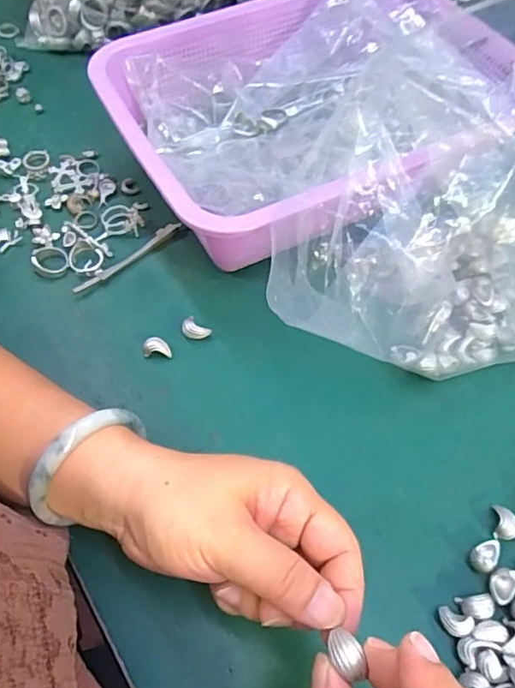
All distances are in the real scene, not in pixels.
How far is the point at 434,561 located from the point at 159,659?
0.526 feet

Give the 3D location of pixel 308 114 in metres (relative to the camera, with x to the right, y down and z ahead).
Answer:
(0.036, -0.180, 0.436)

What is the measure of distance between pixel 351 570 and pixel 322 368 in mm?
169

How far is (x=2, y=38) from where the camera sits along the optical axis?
53.3cm

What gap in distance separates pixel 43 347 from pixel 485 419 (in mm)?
298

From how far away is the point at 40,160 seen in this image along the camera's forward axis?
0.442 m

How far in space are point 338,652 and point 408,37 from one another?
0.405 meters

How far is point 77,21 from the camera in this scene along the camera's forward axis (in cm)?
51.2

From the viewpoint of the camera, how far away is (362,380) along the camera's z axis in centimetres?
36.4

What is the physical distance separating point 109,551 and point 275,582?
4.87 inches

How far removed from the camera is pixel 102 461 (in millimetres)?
232

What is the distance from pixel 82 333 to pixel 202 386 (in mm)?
94

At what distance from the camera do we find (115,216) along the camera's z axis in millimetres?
417

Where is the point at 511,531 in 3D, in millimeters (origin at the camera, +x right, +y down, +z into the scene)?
(139, 107, 307)

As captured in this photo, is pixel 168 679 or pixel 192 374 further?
pixel 192 374

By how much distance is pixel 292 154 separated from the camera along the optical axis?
1.358ft

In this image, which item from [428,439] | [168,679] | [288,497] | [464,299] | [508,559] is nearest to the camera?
[288,497]

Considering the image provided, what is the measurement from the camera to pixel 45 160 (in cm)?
44.2

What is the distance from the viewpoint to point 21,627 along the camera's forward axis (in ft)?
0.580

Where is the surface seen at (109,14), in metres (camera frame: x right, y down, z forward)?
(-0.146, -0.311, 0.505)

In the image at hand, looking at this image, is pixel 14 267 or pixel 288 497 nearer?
pixel 288 497

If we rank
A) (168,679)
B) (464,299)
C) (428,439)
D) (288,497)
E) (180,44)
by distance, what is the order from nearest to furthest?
1. (288,497)
2. (168,679)
3. (428,439)
4. (464,299)
5. (180,44)
